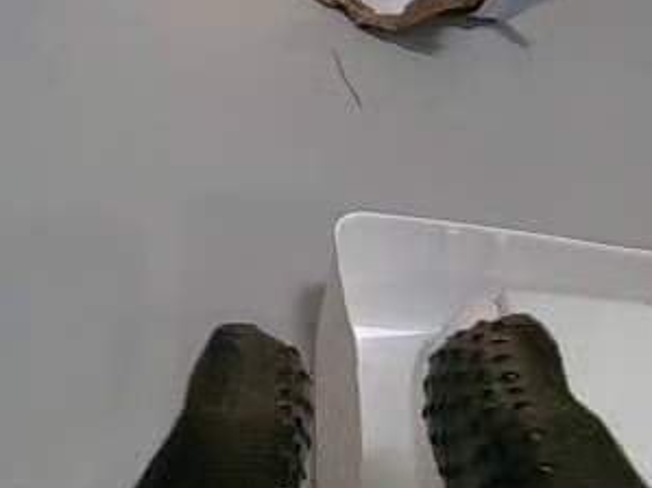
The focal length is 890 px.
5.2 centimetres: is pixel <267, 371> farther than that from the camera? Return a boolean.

True

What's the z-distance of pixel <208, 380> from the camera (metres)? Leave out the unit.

0.088

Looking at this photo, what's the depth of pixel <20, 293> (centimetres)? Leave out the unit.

17.9

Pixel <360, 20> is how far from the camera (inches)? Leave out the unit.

10.4

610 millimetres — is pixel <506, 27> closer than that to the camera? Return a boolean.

True

